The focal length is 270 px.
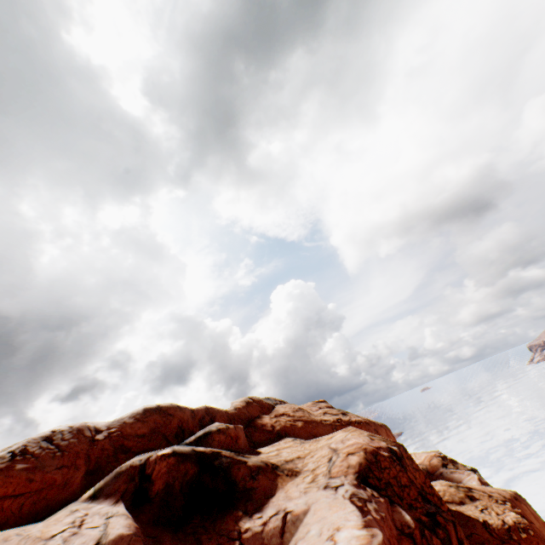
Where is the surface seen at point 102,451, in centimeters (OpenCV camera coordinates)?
(-1241, 1309, 1991)

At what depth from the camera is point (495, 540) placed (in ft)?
57.9

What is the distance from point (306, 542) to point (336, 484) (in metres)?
3.80

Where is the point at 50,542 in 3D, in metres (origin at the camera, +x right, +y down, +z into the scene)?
(-9.60, 11.70, 11.80)

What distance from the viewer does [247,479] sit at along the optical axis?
57.8ft

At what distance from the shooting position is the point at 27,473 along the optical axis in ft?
56.2

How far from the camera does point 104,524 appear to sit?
12.9m

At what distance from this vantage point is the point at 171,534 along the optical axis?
13930 mm

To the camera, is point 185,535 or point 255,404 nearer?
point 185,535

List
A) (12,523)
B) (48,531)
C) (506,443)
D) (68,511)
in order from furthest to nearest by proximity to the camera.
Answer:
(506,443) > (12,523) > (68,511) > (48,531)

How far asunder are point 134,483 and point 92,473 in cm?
556

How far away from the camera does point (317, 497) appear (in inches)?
604

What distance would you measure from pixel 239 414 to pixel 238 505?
46.6 feet

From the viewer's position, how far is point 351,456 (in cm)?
1802

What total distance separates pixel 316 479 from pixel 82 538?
12.4 meters

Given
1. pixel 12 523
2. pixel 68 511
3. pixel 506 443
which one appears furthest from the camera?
pixel 506 443

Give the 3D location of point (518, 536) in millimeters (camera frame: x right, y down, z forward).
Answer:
(16130, 17304, 17891)

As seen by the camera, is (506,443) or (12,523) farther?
(506,443)

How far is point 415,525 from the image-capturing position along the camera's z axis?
44.6ft

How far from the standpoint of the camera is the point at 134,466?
16.8 m

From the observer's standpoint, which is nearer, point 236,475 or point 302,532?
point 302,532

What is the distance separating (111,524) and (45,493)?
27.0 feet

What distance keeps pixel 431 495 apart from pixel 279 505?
36.5ft
